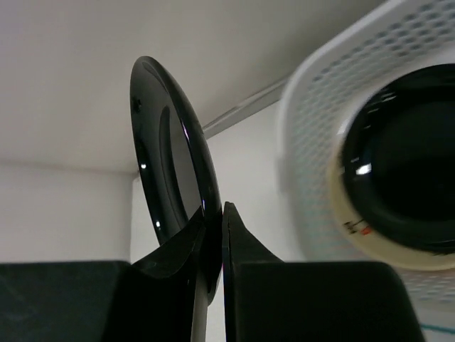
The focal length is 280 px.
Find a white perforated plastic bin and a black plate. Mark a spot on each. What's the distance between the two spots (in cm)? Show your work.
White perforated plastic bin: at (403, 37), depth ≈ 24.6 cm
Black plate: at (399, 151), depth ≈ 26.0 cm
Offset across the image ≈ 10.0 cm
Depth offset = 26.0 − 24.6 = 1.4 cm
Straight-line distance = √(offset across the image² + depth offset²) = √(10.0² + 1.4²) = 10.1 cm
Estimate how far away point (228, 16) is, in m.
0.320
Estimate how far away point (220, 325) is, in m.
0.064
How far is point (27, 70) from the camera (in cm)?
40.2
